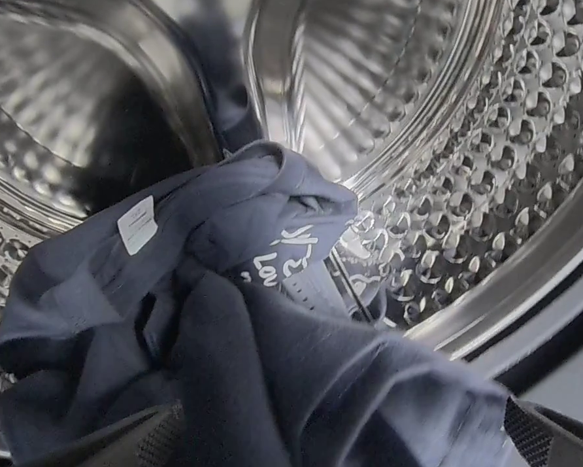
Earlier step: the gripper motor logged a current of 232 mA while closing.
Pixel (x=308, y=21) closer than pixel (x=446, y=148)?
=> yes
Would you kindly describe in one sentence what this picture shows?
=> A dark blue garment with a small white tag and some white lettering is bunched up inside a shiny metal washing machine drum, with the gripper's dark edges visible at the bottom.
How far away does the drum at (x=100, y=75) sit from the point where this was shot?
=> 8.3 inches
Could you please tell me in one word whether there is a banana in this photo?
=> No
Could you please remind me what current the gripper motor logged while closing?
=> 232 mA
What distance separates pixel (x=176, y=13) from the camera?
=> 7.5 inches
